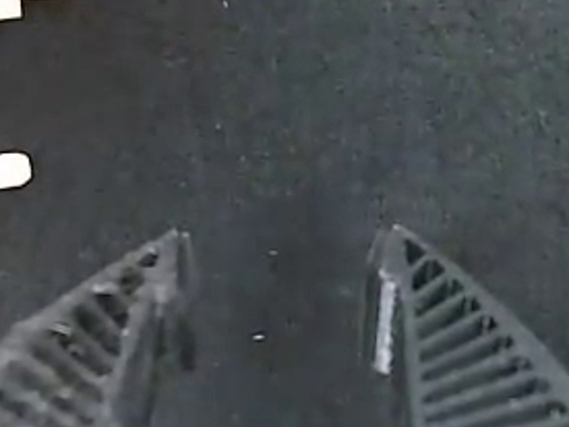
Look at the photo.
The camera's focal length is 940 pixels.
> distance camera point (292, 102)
17.9 cm
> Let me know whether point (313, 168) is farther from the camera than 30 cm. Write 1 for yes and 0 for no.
0
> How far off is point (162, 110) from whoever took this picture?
17.3 cm
